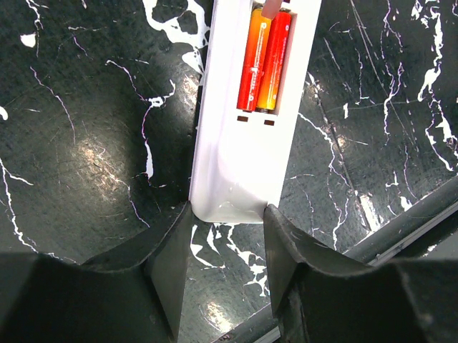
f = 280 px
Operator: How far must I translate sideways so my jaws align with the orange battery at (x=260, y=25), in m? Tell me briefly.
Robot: 0.015 meters right, approximately.
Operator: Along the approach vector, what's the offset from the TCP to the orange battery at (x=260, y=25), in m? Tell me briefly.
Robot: 0.048 meters along the approach axis.
